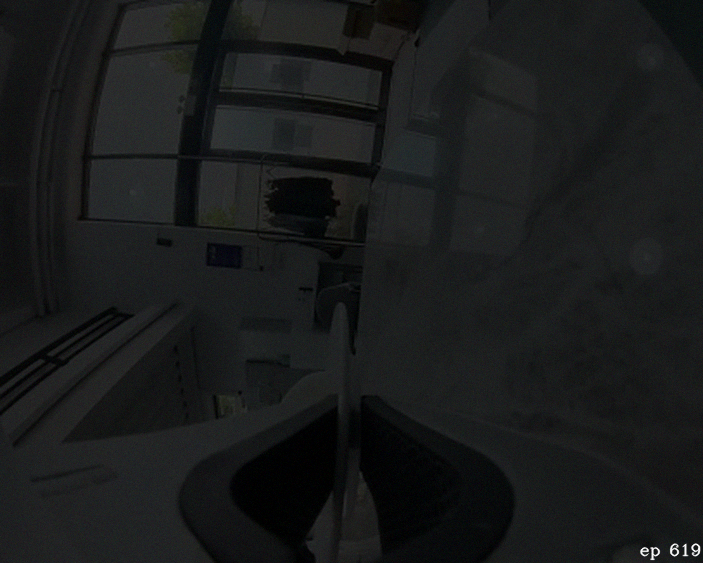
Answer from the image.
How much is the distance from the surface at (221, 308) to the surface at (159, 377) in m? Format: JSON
{"estimate_m": 1.19}

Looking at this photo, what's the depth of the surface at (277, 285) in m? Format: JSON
{"estimate_m": 3.28}

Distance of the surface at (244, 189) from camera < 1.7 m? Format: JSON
{"estimate": false}

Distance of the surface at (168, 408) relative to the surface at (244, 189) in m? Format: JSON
{"estimate_m": 3.09}

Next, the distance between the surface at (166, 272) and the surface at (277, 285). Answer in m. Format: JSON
{"estimate_m": 1.55}

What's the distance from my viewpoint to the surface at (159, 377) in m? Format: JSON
{"estimate_m": 2.71}

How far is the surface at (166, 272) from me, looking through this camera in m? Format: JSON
{"estimate_m": 3.09}

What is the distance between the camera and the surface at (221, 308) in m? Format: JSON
{"estimate_m": 3.29}

